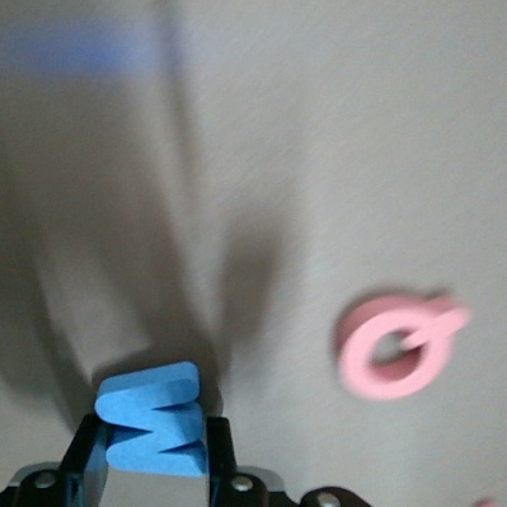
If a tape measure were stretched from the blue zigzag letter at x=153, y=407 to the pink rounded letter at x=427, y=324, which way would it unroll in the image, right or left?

right

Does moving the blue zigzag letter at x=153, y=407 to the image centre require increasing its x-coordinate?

yes

